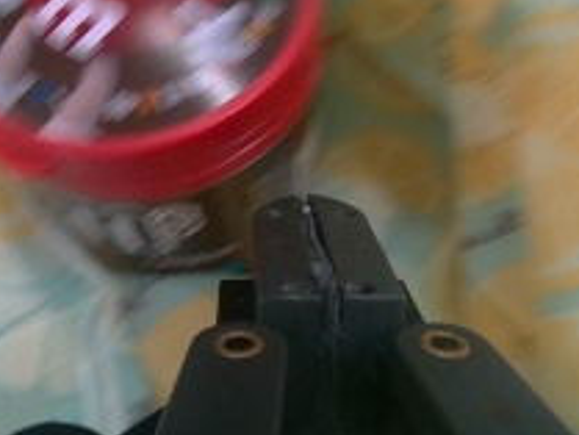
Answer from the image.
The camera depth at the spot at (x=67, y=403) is 120 mm.
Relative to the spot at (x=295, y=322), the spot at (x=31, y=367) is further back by 46 mm.
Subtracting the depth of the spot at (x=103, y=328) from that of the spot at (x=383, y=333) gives -50 mm.
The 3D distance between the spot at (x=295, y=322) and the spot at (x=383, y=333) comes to 11 mm.
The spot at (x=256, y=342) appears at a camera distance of 68 mm.
